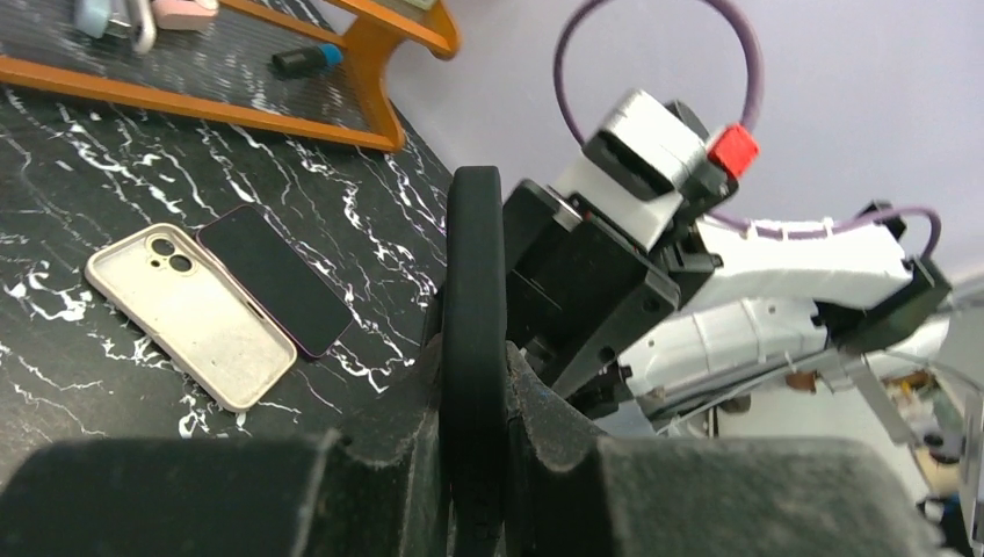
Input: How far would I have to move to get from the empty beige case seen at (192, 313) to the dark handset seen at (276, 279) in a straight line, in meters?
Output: 0.082 m.
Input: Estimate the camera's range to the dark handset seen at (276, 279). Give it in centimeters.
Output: 44.7 cm.
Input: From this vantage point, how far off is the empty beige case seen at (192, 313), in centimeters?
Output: 37.9 cm.
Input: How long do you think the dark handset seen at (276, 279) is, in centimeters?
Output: 14.7 cm.
